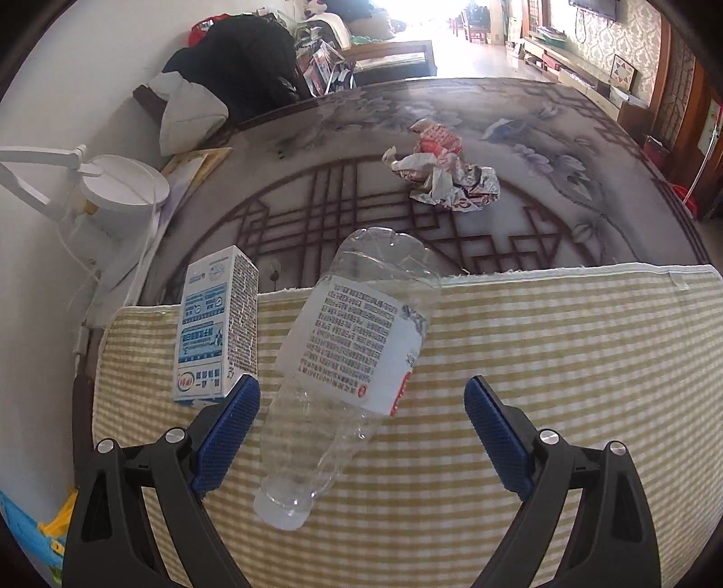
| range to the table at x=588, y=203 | 17.9 cm |
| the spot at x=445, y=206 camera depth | 20.0 cm |
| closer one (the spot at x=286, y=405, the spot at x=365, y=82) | The spot at x=286, y=405 |
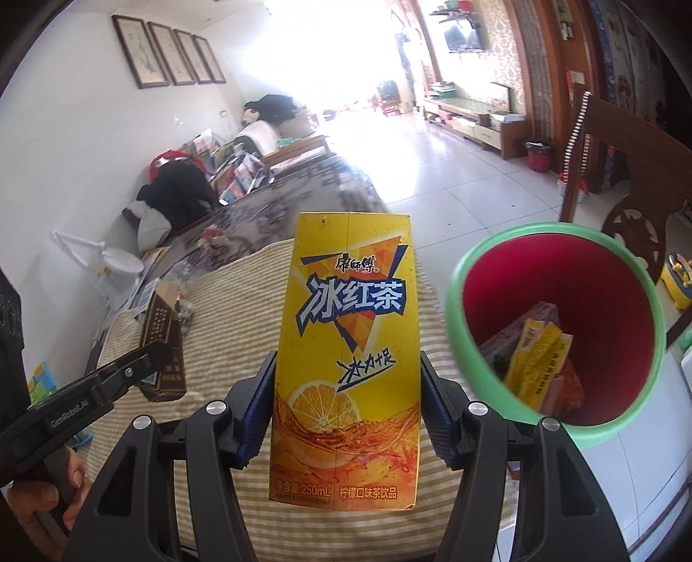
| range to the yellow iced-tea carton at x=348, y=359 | 9.8 cm |
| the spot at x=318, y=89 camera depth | 372.6 cm |
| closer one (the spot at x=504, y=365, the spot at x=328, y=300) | The spot at x=328, y=300 |
